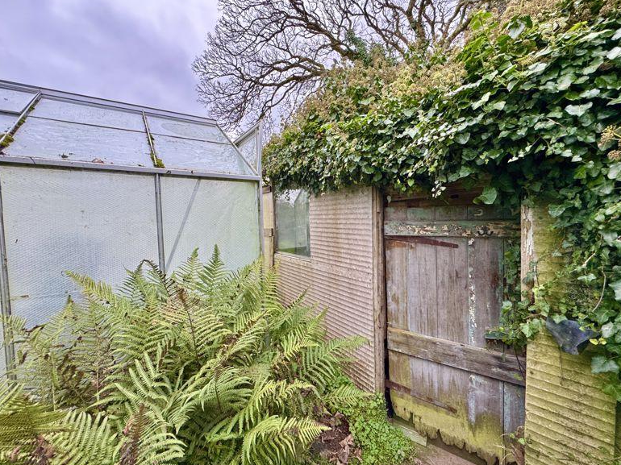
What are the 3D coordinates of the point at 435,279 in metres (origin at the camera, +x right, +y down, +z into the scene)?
(1.02, 0.38, 2.16)

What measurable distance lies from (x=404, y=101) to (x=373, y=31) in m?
4.44

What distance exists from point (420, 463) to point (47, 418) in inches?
97.3

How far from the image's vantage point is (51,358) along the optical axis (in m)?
1.38

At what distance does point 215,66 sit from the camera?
212 inches

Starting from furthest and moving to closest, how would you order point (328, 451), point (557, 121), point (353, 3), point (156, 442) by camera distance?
point (353, 3)
point (328, 451)
point (557, 121)
point (156, 442)

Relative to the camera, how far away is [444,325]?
2.13 metres

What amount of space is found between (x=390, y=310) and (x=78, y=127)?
318 centimetres

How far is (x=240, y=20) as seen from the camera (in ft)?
16.5

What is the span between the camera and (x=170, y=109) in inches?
124

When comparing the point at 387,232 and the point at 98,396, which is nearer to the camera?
the point at 98,396

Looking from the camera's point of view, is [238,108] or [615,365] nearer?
[615,365]

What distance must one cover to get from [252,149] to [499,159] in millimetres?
2254

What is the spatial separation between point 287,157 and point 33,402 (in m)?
2.85

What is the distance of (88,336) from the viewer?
1515 mm

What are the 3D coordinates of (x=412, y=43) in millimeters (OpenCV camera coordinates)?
(1110, -2054, 2911)

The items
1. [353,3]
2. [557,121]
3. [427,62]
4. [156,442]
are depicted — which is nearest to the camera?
[156,442]

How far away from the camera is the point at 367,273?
2505 millimetres

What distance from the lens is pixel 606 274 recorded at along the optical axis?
1159mm

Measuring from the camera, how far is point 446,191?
202cm

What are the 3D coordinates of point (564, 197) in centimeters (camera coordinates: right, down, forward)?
(122, -17, 129)

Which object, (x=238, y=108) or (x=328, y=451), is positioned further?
(x=238, y=108)

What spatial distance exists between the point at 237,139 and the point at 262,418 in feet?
9.37
